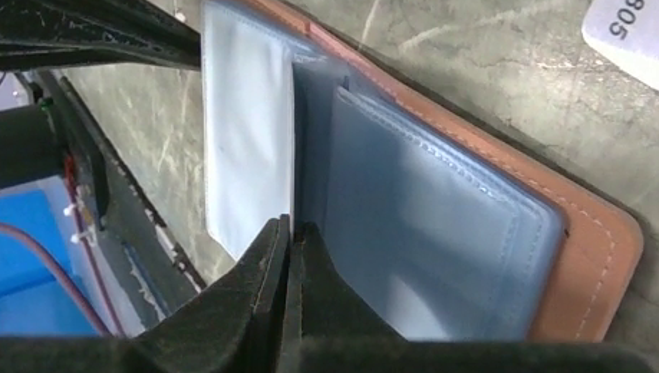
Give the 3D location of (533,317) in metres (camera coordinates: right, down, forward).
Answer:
(0.040, 0.026, 0.124)

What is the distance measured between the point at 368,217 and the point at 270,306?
0.237 feet

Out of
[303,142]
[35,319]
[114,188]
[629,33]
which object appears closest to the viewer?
[629,33]

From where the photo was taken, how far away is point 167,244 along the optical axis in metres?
0.356

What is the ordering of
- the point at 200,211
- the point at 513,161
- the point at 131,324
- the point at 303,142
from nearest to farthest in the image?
the point at 513,161 < the point at 303,142 < the point at 200,211 < the point at 131,324

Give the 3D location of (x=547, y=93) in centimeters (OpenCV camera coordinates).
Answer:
(3.9, -1.6, 11.0)

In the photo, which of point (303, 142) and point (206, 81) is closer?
point (303, 142)

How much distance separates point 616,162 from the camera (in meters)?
0.103

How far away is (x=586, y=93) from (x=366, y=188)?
6.6cm

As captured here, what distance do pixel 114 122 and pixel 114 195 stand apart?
0.226 ft

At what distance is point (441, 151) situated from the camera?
132 mm

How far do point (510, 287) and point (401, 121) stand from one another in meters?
0.043

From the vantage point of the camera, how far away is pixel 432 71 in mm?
134

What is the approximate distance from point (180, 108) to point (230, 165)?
3.00 inches

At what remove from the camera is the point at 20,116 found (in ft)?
1.576

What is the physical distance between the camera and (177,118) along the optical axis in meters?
0.284

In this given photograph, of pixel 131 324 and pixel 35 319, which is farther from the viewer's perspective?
pixel 35 319

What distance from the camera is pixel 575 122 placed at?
0.107 meters

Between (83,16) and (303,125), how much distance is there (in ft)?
0.245

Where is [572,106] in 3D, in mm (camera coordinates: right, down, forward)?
(42, -14, 107)

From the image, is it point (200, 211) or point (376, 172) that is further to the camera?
point (200, 211)

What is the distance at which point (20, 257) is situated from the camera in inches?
27.24

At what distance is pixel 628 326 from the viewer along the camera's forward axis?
110 millimetres
